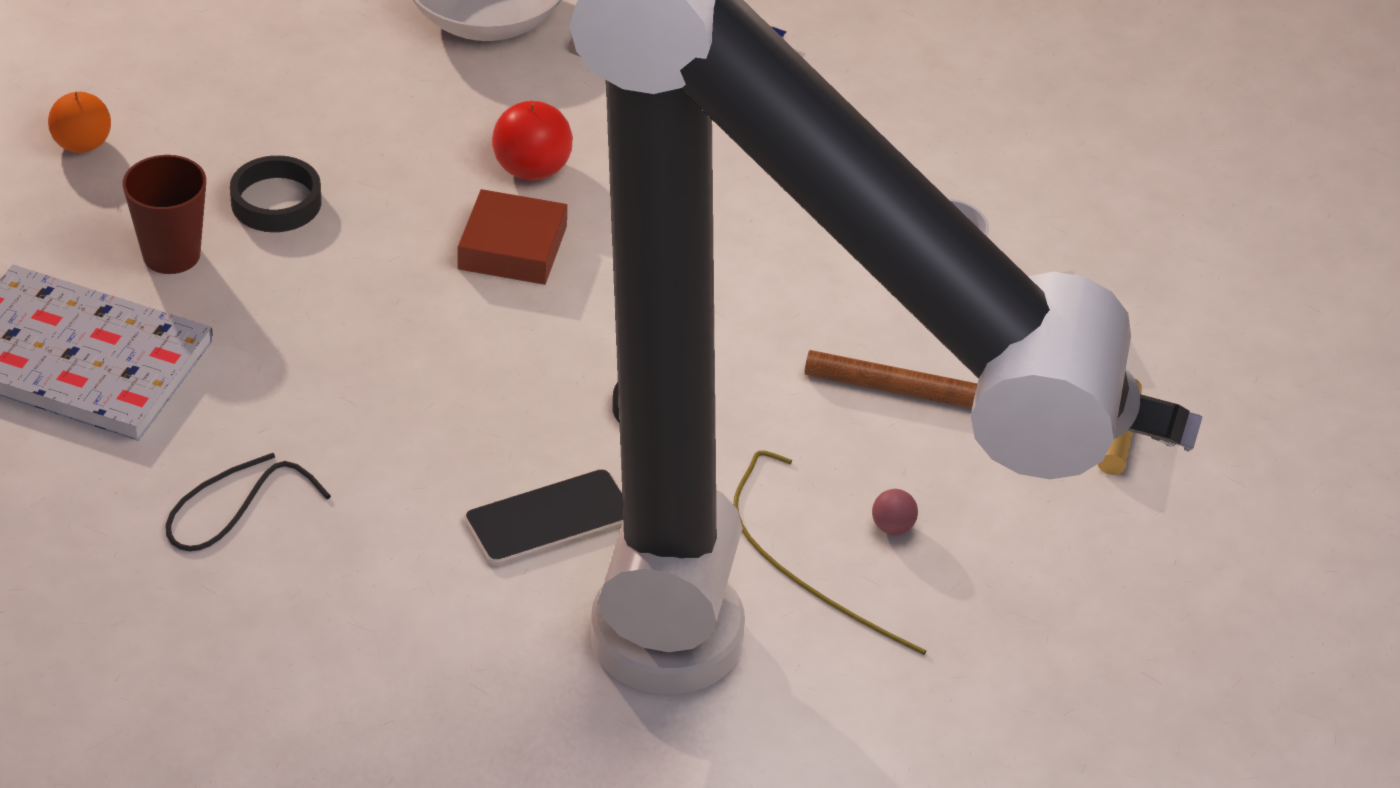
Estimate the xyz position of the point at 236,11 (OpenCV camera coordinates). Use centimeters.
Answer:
(-50.4, -41.6, 349.5)

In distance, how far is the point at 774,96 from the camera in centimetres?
233.6

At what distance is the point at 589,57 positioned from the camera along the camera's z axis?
2362 mm

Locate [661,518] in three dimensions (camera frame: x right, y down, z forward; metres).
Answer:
(-0.033, 0.105, 2.713)

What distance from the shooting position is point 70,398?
3035mm

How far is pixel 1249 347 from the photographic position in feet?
10.447

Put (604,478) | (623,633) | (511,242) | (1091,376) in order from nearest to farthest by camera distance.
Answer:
(1091,376)
(623,633)
(604,478)
(511,242)

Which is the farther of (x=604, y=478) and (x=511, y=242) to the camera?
(x=511, y=242)

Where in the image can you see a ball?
[895,511]

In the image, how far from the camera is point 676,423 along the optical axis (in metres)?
2.635

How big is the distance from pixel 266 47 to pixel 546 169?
382 millimetres

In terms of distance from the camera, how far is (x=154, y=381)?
120.33 inches

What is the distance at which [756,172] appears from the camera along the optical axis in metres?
3.341

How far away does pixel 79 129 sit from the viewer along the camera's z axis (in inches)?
129.00

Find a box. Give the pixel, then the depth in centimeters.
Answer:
[512,236], 320.7 centimeters

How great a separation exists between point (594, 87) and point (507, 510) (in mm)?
634

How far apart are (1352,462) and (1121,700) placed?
39.5cm

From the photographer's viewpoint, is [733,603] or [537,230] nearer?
[733,603]

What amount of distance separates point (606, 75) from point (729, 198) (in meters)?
0.945
